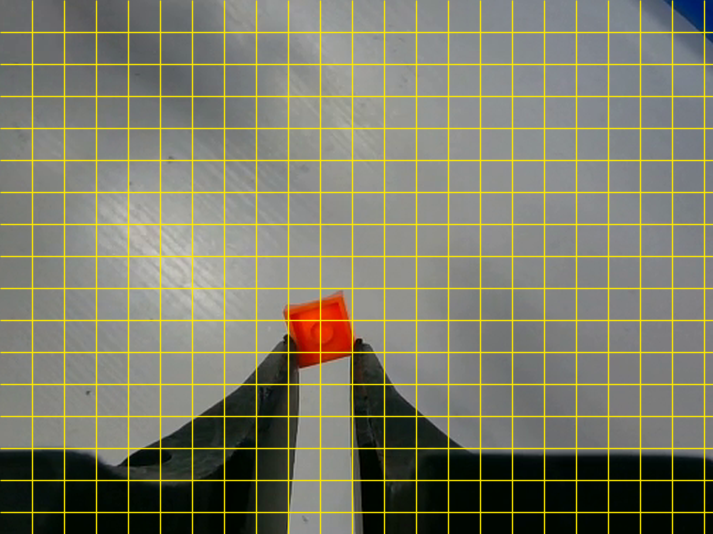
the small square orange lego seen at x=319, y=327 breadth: 1.6cm
